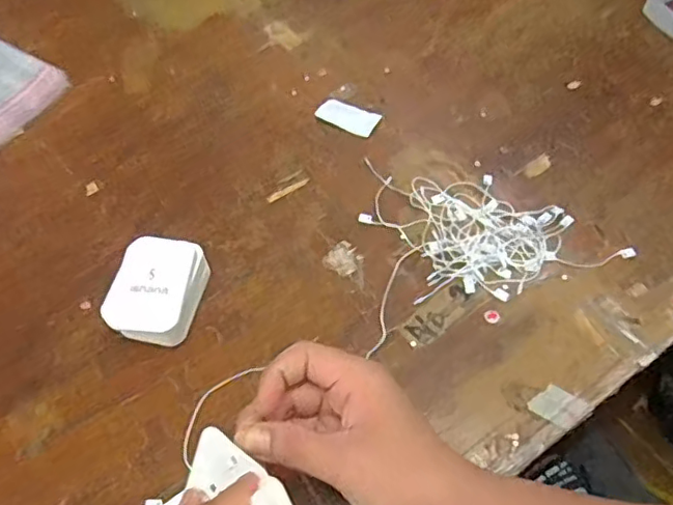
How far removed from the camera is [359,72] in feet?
1.88

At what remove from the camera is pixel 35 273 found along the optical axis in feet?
1.57

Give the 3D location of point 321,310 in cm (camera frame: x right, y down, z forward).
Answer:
(-1.1, 4.2, 44.3)

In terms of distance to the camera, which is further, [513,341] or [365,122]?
[365,122]

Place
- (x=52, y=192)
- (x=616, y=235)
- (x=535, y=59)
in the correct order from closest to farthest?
1. (x=616, y=235)
2. (x=52, y=192)
3. (x=535, y=59)

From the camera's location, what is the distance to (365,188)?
1.640ft

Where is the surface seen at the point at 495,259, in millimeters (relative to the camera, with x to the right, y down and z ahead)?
(117, 5, 453)

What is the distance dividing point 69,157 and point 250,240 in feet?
0.62

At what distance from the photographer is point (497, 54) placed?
0.58 meters

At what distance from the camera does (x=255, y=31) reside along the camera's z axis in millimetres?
608

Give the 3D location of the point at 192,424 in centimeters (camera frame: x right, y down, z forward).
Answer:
(-9.5, 11.3, 40.2)

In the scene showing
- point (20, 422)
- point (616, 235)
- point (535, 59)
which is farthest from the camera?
point (535, 59)

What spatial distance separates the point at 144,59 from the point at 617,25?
1.502 feet

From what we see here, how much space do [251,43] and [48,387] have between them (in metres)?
0.36

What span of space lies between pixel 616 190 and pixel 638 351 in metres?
0.14

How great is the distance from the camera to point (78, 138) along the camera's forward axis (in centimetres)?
54.2

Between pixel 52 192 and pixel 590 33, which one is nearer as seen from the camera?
pixel 52 192

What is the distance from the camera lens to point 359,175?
508 mm

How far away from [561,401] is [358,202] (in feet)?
0.69

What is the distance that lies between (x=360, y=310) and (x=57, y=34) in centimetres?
43.2

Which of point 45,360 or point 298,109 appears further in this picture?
point 298,109

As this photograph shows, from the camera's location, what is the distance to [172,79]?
574mm

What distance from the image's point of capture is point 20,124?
1.817 feet
